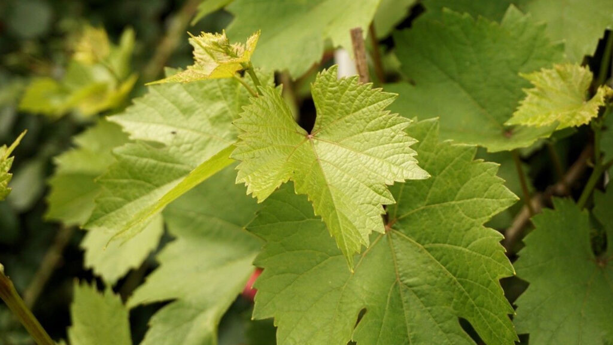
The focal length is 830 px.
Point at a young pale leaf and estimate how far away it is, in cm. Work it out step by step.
Position in the image: (329, 154)
Opposite edges: (237, 120), (427, 176)
Span in the image = √((427 - 237)² + (176 - 120)²) = 198 px
True span ≈ 8.1 cm
Distance from the camera = focal length · true span / span in the image = 830 · 8.1 / 198 = 34.0 cm
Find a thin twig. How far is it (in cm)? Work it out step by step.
Position in the image: (545, 197)
Opposite edges: (503, 245), (592, 146)
Span in the image = √((592 - 503)² + (245 - 146)²) = 133 px
True span ≈ 7.4 cm
Distance from the camera = focal length · true span / span in the image = 830 · 7.4 / 133 = 46.2 cm
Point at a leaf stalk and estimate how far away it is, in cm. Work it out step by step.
Position in the image: (522, 182)
Opposite edges: (513, 150), (532, 215)
Span in the image = √((532 - 513)² + (215 - 150)²) = 68 px
True span ≈ 3.5 cm
Distance from the camera = focal length · true span / span in the image = 830 · 3.5 / 68 = 42.7 cm
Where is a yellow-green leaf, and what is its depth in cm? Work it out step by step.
Position in the image: (214, 58)
Opposite edges: (149, 82), (258, 38)
Span in the image = √((258 - 149)² + (82 - 38)²) = 118 px
True span ≈ 4.8 cm
Distance from the camera = focal length · true span / span in the image = 830 · 4.8 / 118 = 33.8 cm
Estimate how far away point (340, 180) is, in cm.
33.3
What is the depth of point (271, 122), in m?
0.341
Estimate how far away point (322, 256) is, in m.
0.362
